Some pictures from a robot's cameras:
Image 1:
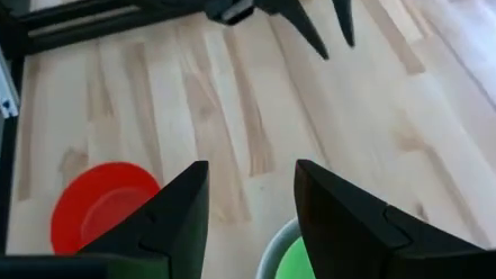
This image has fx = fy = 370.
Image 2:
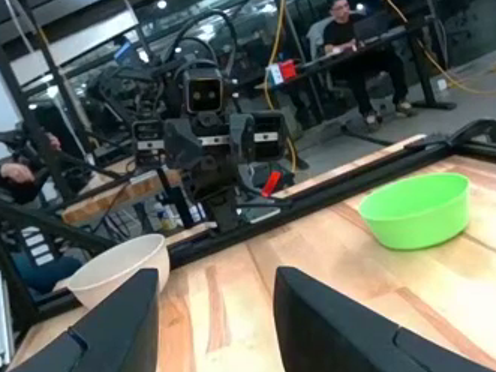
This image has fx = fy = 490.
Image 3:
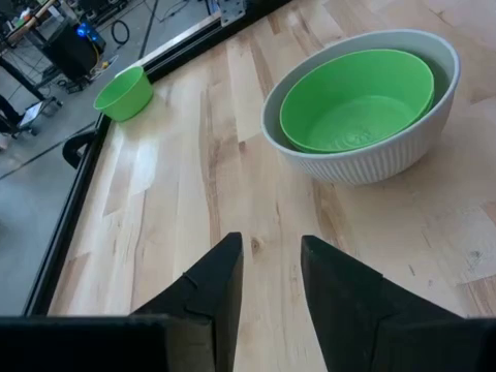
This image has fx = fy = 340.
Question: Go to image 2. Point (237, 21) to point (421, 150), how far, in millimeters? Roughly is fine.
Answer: about 3507 mm

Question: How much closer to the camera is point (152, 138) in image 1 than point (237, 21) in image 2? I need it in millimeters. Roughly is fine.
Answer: 3620 mm

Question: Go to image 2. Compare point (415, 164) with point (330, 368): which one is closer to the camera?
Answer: point (330, 368)

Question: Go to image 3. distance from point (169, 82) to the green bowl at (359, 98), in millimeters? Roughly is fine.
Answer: about 489 mm

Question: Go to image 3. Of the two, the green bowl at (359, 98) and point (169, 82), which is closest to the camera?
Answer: the green bowl at (359, 98)

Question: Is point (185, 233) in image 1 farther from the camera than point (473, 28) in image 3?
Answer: no

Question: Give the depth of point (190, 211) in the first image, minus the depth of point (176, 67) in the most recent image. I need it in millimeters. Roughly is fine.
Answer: -654 mm

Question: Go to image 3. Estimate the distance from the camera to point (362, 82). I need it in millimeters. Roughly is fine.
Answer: about 309 mm

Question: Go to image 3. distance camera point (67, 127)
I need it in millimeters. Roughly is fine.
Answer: about 3068 mm

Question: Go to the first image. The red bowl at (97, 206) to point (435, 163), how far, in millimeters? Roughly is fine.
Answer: about 383 mm

